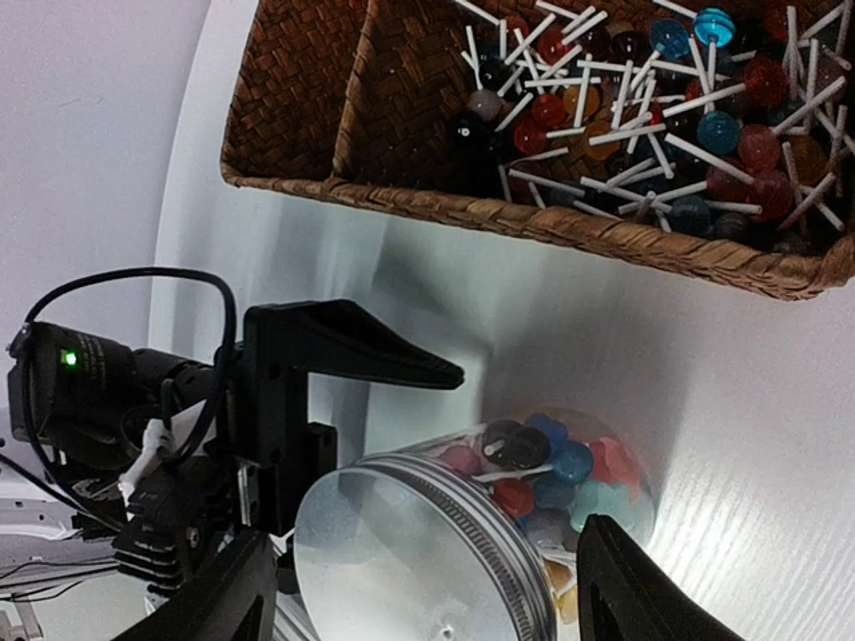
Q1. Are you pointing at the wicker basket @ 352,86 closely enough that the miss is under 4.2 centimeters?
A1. no

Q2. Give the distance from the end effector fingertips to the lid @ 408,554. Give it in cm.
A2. Looks like 0.5 centimeters.

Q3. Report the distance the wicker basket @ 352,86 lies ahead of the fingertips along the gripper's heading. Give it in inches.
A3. 3.9 inches along the approach axis.

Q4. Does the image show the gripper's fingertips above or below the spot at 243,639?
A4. In the image, the gripper's fingertips are above the spot at 243,639.

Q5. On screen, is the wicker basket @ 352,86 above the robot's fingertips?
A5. Yes.

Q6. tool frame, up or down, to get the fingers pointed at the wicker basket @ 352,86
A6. Move up.

